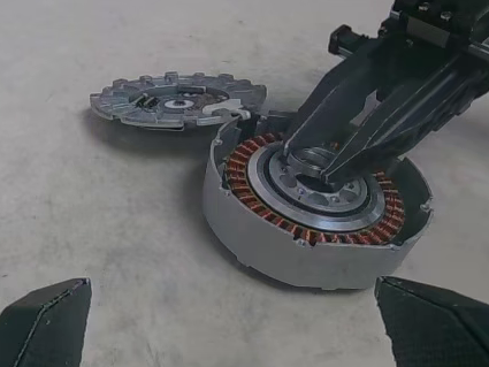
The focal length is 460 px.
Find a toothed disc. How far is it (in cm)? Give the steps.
Location: (173, 96)
Endpoints: (90, 98), (262, 105)
Size in pixels = sqrt((262 - 90)**2 + (105 - 98)**2) = 172 px
True size ~ 7.8 cm
Depth = focal length * true size / size in pixels = 460 * 7.8 / 172 = 20.9 cm
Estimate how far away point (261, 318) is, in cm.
15.1
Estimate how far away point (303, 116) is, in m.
0.188
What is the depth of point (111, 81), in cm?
23.9
